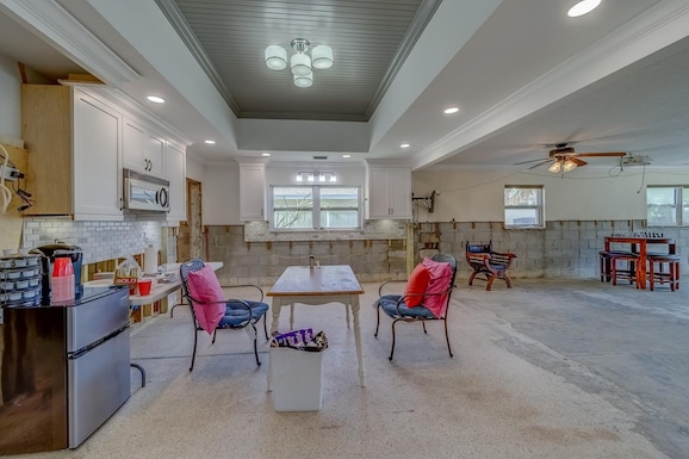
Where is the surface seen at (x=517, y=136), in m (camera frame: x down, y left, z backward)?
(-1.34, -2.47, -4.34)

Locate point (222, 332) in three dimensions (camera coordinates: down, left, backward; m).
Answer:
(1.23, 1.48, -3.56)

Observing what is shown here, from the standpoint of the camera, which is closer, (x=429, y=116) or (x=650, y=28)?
(x=650, y=28)

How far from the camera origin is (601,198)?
6.97m

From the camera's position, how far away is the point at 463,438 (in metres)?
1.91

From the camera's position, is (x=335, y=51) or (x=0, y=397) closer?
(x=0, y=397)

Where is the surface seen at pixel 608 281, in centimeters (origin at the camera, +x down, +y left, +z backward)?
(107, -544, -645)

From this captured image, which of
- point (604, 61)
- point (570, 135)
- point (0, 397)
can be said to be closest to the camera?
point (0, 397)

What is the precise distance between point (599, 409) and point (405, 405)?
53.1 inches

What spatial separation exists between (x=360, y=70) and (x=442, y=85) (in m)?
1.17

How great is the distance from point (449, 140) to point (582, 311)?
10.1 ft

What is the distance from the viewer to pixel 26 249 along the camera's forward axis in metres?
2.11

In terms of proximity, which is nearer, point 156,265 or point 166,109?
point 166,109

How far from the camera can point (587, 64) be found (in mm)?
2111

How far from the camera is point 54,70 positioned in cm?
224

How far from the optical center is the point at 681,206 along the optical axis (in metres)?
7.25

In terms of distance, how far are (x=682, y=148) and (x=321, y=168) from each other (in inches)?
245

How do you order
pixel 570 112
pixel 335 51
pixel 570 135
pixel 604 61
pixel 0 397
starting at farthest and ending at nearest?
1. pixel 570 135
2. pixel 570 112
3. pixel 335 51
4. pixel 604 61
5. pixel 0 397

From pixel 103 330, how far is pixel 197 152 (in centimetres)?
350

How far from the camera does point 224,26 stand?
8.07ft

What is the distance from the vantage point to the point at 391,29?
2.58 meters

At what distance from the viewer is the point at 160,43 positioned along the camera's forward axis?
2.16 m

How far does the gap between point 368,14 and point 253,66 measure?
4.54 ft
